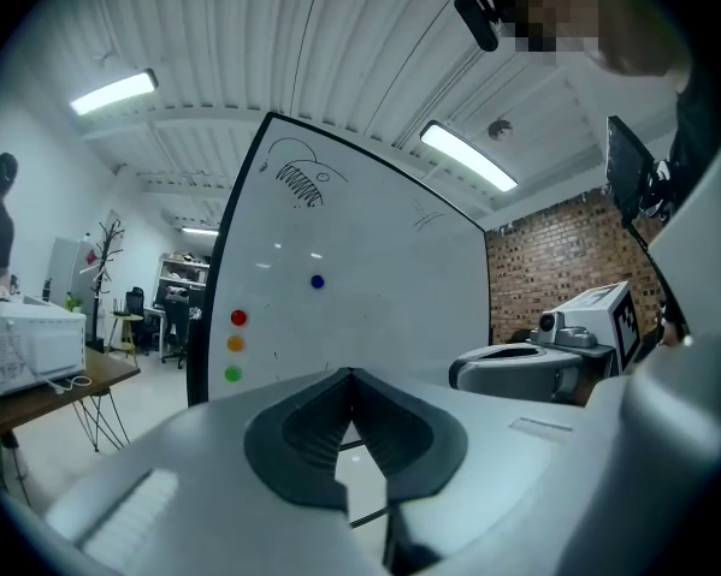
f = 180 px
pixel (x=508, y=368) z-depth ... 0.099 meters
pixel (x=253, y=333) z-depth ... 0.320 meters
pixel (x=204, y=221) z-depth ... 3.196 meters
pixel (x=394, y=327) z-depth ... 0.508 meters
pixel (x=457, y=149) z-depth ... 1.143 meters
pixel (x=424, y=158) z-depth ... 1.743 meters
